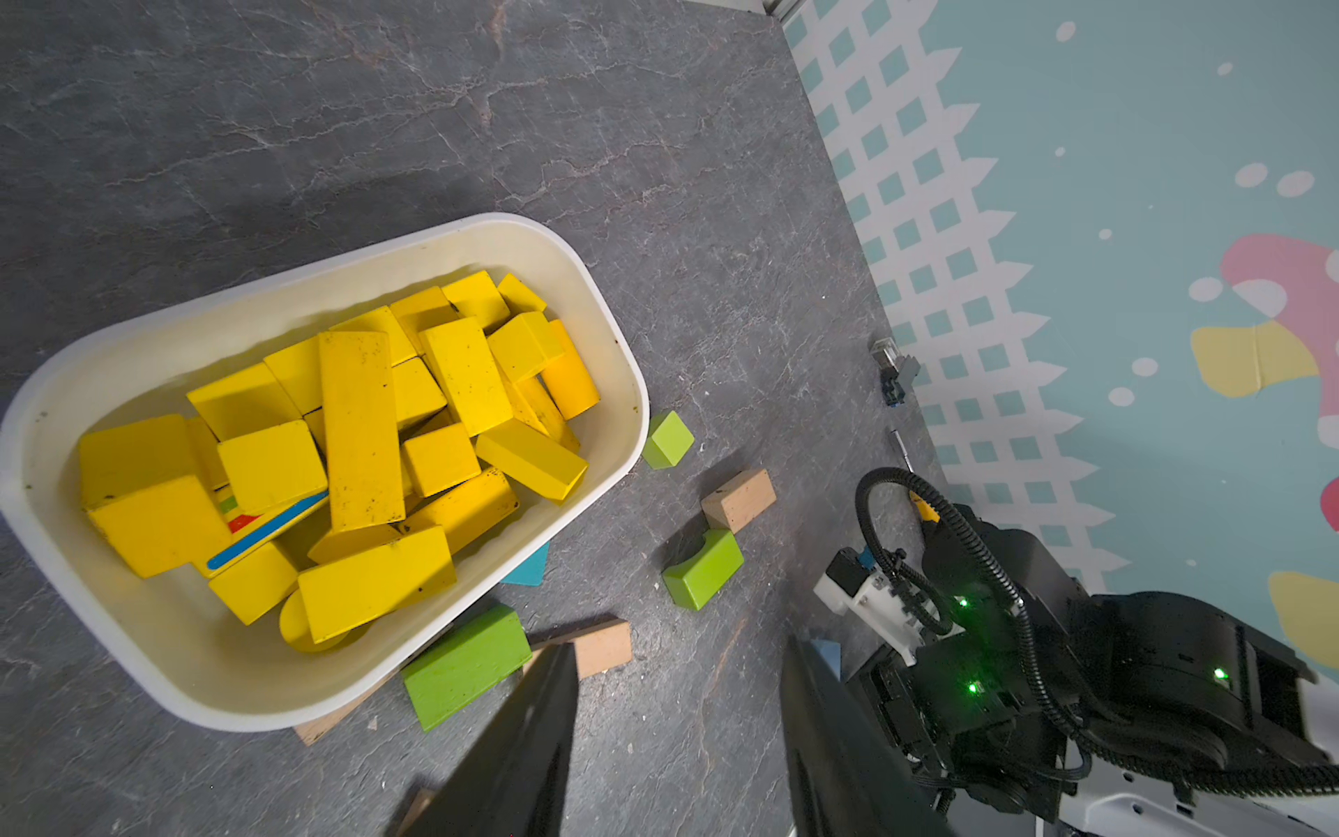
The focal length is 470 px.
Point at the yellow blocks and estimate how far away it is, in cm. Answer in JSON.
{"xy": [360, 428], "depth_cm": 22.9}
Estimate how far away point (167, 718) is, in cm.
20.6
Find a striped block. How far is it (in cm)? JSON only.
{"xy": [269, 526], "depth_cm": 21.5}
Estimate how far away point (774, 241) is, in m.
0.515
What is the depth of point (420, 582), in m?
0.233
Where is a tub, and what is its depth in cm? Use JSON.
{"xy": [218, 689], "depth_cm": 17.9}
